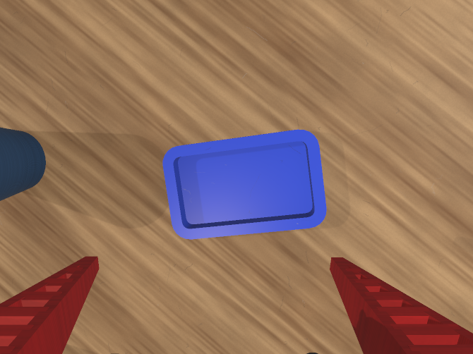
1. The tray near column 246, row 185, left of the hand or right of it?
right
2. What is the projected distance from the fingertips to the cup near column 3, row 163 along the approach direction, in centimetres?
Around 10.6 cm forward.
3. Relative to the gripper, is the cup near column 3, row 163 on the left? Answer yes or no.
Yes
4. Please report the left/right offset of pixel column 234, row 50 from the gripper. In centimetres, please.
Should be 1.2 cm to the right.
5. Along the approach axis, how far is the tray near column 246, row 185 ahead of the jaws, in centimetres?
About 12.1 cm, forward only.
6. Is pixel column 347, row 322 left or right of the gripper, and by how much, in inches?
3.6 in to the right.
